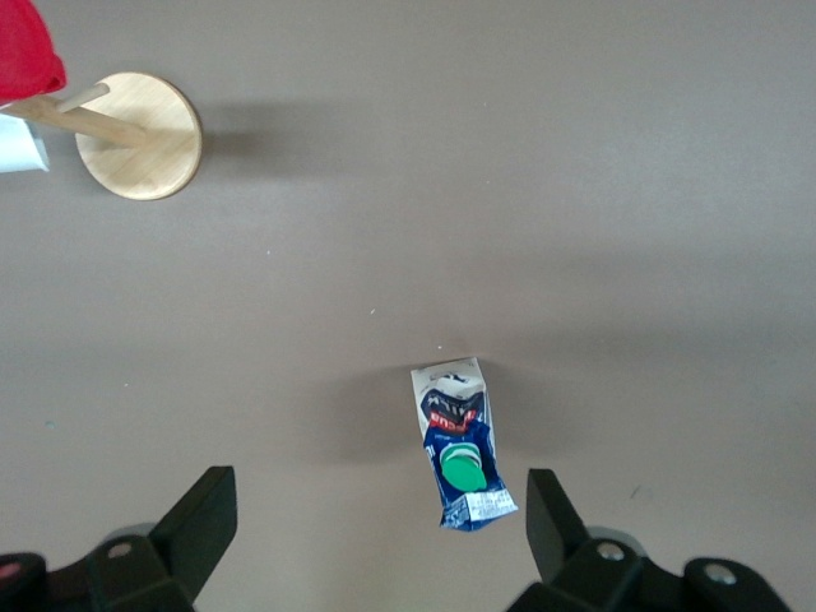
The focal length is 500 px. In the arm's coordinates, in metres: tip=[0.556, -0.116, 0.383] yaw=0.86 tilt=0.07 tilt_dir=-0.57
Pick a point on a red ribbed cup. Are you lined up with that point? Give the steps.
Red ribbed cup: at (27, 52)
Going straight down, the gripper lands at: (399, 313)
Gap right in the image ≈ -0.183 m
Gap up in the image ≈ 0.184 m
Image right, in the arm's axes = (cos(yaw), sin(yaw)) = (cos(0.86), sin(0.86)) = (0.652, 0.758)
Image up, in the arm's axes = (-sin(yaw), cos(yaw)) = (-0.758, 0.652)
Move = gap right * image right + gap up * image up = -0.183 * (0.652, 0.758) + 0.184 * (-0.758, 0.652) = (-0.259, -0.019) m
Target = tip + move = (0.556, -0.116) + (-0.259, -0.019) = (0.297, -0.135) m
Length of the move = sqrt((-0.259)^2 + (-0.019)^2) = 0.260 m
Lined up (within 0.02 m)? 0.260 >= 0.02, so no
